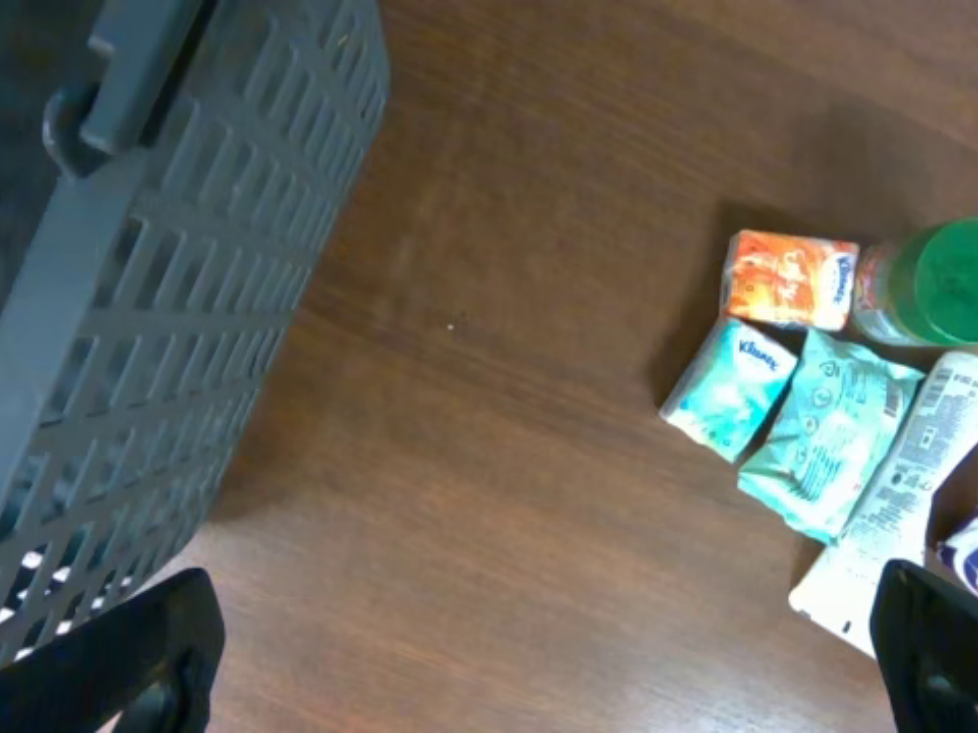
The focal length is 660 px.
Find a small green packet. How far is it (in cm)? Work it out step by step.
Location: (809, 469)
Opposite edges: (785, 519), (869, 350)
Apparent span = sqrt((869 - 785)^2 + (519 - 350)^2) = 189 px
Real span ≈ 11.6 cm
Distance = focal length * real span / apparent span = 660 * 11.6 / 189 = 40.5 cm
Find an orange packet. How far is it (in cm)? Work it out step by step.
Location: (787, 275)
Opposite edges: (724, 271), (853, 289)
Apparent span = sqrt((853 - 724)^2 + (289 - 271)^2) = 130 px
Real span ≈ 7.8 cm
Distance = focal length * real span / apparent span = 660 * 7.8 / 130 = 39.6 cm
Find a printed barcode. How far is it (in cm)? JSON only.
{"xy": [938, 385], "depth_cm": 39.4}
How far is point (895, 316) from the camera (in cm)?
36.4
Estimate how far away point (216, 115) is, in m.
0.189
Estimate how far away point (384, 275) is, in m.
0.416
